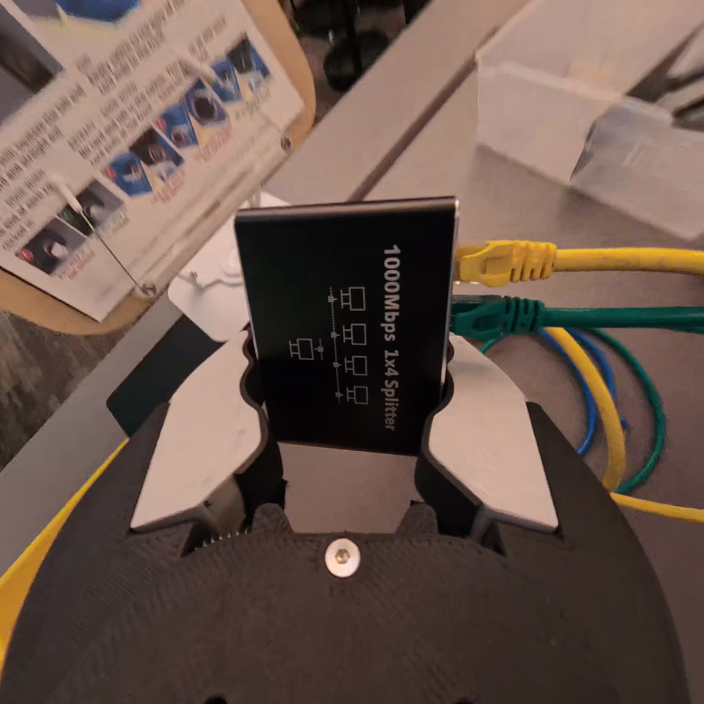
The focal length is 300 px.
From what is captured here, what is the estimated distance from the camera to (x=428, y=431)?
7.8 cm

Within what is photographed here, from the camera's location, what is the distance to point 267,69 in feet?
0.877

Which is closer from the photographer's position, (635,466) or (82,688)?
(82,688)

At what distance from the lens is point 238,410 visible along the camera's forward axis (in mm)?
84

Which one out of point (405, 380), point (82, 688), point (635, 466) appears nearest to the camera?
point (82, 688)

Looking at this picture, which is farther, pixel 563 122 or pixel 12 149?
pixel 563 122

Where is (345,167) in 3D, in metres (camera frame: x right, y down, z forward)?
(-0.009, -0.283, 0.453)

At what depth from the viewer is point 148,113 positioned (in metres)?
0.233

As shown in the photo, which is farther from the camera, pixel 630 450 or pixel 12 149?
pixel 630 450

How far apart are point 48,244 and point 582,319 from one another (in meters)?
0.340

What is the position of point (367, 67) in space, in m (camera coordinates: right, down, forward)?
(0.085, -1.511, 1.569)

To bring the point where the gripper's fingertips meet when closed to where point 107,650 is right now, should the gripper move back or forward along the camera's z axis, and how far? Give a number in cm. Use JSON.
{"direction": "back", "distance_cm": 10.3}

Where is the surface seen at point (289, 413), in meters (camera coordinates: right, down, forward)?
(-0.023, 0.022, 0.107)

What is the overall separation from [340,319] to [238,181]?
26.3cm

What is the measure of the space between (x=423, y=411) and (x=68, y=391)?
1967 mm

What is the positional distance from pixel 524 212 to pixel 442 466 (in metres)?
0.391

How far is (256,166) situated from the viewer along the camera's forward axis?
281mm

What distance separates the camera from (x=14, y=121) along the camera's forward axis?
19.6 cm

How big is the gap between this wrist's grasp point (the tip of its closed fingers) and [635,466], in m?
0.282

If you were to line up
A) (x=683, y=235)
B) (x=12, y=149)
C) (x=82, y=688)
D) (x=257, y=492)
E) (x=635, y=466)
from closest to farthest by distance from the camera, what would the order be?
1. (x=82, y=688)
2. (x=257, y=492)
3. (x=12, y=149)
4. (x=635, y=466)
5. (x=683, y=235)

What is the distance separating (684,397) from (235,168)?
0.449 metres

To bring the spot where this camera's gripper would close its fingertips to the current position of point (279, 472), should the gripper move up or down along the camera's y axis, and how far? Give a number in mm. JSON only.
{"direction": "down", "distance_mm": 41}

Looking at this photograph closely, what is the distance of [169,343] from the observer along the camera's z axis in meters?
0.424

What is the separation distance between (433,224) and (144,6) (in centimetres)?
30.6

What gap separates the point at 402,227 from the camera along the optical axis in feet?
0.250

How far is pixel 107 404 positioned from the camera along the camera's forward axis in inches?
16.26

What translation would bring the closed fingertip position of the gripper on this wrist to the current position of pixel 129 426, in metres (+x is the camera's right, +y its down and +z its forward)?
(-0.294, 0.108, 0.248)
